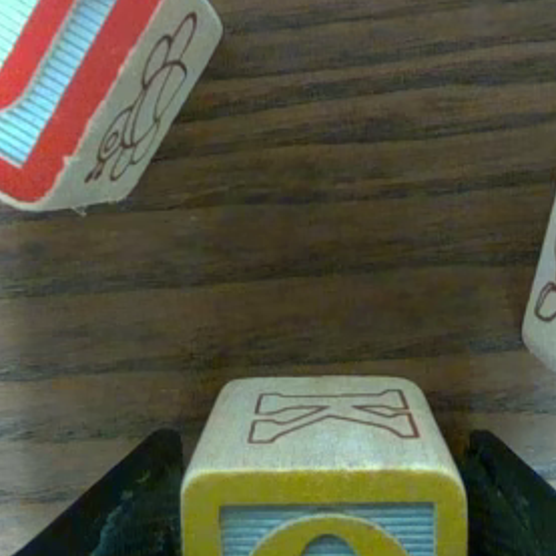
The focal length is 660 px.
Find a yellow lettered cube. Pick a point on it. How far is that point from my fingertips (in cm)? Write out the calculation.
Where the fingertips would meet: at (307, 468), depth ≈ 9.5 cm
Yellow lettered cube: at (324, 494), depth ≈ 6.7 cm
Ahead = object depth − fingertip depth = 6.7 − 9.5 = -2.8 cm
Right of the fingertips ≈ 0.2 cm
Down from the fingertips ≈ -0.7 cm
Distance = √(ahead² + right² + down²) = √((-2.8)² + 0.2² + (-0.7)²) = 2.9 cm
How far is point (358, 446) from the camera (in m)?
0.072
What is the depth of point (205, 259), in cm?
9.5
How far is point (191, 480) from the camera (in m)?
0.068
